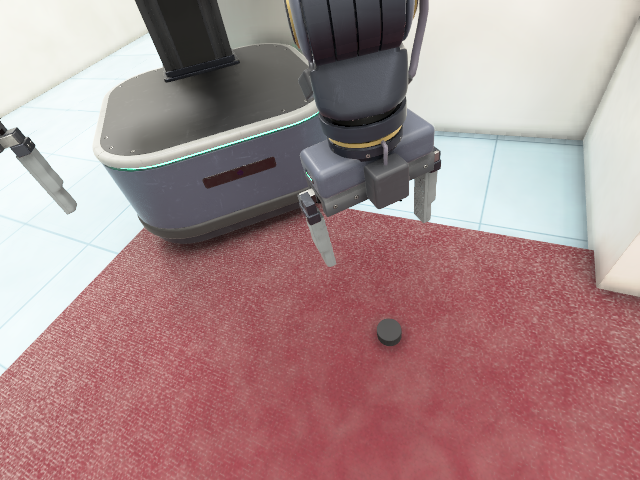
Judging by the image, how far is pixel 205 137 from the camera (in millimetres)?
579

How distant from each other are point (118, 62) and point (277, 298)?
201.5 cm

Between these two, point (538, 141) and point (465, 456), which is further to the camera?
point (538, 141)

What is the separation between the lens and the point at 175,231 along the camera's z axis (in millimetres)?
674

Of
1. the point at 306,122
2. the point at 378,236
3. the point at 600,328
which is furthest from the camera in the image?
the point at 378,236

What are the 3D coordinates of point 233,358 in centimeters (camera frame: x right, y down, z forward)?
(-14.5, 19.9, 56.1)

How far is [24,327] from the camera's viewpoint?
0.725 m

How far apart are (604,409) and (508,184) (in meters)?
0.464

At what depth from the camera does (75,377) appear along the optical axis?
23.35 inches

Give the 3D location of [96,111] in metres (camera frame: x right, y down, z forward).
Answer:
(-0.986, -0.567, 1.477)

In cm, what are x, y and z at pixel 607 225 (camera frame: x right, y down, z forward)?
(46.0, -2.3, 53.6)

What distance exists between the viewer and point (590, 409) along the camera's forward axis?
1.395 feet

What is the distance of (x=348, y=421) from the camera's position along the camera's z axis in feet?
1.533

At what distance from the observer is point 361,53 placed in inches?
8.60

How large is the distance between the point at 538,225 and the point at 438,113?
394mm

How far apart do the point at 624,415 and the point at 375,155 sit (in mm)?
463

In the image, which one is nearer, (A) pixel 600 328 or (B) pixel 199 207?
(A) pixel 600 328

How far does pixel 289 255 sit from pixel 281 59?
47.5cm

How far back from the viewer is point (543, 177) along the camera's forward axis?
2.402 feet

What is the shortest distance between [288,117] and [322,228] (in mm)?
345

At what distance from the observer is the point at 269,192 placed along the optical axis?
0.684 m

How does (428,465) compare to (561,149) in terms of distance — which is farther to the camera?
(561,149)

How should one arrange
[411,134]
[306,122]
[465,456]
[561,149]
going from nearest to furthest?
[411,134], [465,456], [306,122], [561,149]
